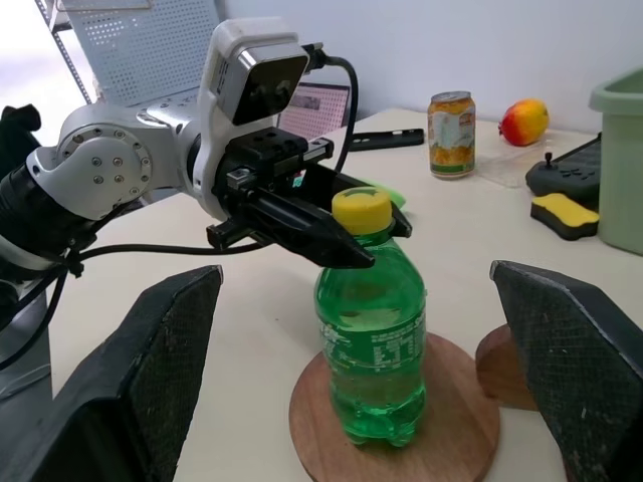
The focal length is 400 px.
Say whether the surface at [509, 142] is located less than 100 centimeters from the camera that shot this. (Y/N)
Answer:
Y
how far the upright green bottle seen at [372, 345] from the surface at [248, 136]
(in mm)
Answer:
Best guess: 139 millimeters.
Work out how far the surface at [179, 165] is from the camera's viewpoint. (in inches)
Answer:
Looks like 10.6 inches.
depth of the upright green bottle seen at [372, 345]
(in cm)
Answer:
The camera is 20.4 centimeters from the upright green bottle seen at [372, 345].
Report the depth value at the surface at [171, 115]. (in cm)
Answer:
Maybe 26.5 centimeters.
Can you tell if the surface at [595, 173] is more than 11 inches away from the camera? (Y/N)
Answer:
Y
